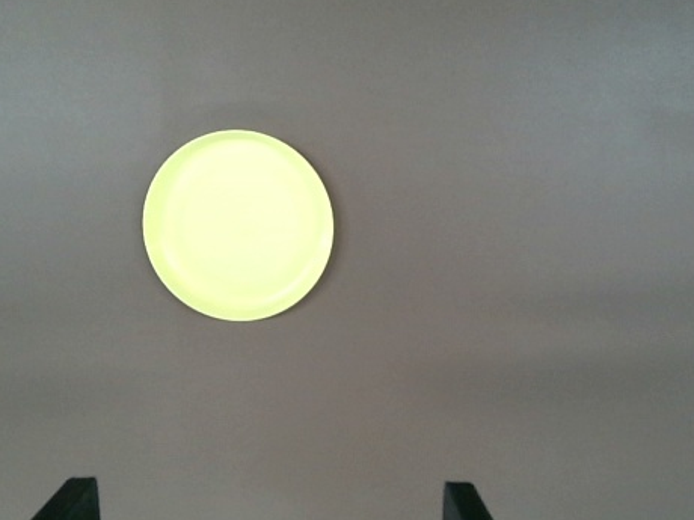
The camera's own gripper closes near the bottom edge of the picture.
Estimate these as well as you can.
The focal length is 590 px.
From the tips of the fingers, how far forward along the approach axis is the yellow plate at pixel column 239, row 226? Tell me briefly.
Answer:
0.426 meters ahead.
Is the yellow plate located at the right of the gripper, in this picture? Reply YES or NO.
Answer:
NO
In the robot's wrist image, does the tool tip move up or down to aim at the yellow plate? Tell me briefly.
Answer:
In the picture, up.
